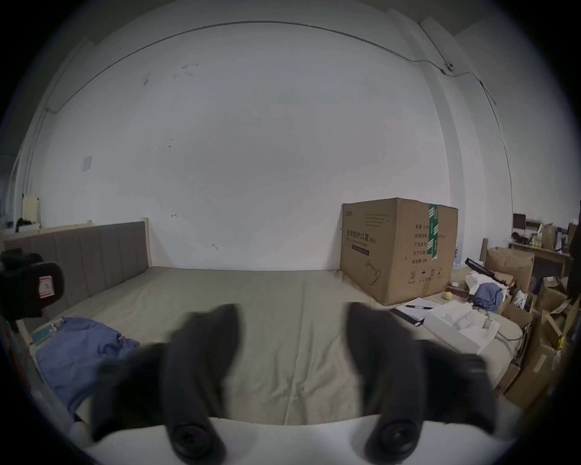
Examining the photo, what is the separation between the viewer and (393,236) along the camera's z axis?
0.656 m

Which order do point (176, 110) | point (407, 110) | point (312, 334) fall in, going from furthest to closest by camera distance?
point (407, 110) → point (176, 110) → point (312, 334)

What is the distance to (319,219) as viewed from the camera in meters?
1.218

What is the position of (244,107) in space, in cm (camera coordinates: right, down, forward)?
(-34.8, -96.5, 106.4)

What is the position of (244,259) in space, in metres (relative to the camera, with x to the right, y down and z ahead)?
(-0.321, 0.188, 1.179)

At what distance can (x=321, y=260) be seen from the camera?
1250 millimetres

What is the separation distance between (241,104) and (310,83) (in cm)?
61.5

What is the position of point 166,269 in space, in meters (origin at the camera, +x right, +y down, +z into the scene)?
(-0.907, 0.267, 1.038)

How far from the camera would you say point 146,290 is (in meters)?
0.672

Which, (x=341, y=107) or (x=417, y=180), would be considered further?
(x=417, y=180)

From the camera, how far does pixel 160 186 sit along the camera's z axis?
3.400ft

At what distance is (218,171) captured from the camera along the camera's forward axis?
1096mm

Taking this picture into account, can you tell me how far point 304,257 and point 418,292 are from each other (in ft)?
2.559

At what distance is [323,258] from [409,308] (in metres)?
0.726

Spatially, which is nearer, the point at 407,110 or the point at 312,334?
the point at 312,334

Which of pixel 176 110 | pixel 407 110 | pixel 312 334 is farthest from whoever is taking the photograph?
pixel 407 110

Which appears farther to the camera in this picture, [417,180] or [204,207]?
[417,180]

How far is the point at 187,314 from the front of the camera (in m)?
0.551

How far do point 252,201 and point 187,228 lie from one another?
20.52 inches

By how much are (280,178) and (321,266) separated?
704 mm

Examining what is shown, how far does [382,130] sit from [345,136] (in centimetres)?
40.3

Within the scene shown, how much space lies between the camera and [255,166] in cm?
112.6

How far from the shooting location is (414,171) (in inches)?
49.83
